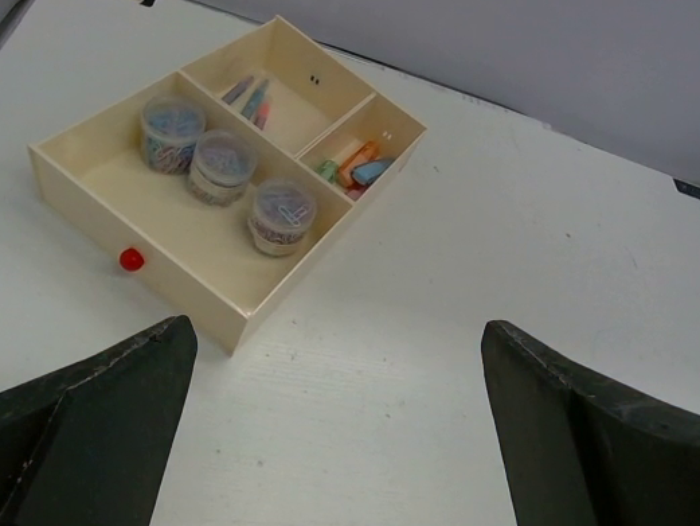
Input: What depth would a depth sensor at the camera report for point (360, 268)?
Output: About 22.0 in.
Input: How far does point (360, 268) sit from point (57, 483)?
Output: About 18.9 in.
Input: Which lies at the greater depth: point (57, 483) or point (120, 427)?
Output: Point (120, 427).
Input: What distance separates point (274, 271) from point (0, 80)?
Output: About 13.2 in.
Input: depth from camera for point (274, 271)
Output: About 20.3 in.
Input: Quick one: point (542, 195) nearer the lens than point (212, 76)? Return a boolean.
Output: False
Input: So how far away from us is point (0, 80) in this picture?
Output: About 20.7 in.
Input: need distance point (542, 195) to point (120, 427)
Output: About 28.4 in.
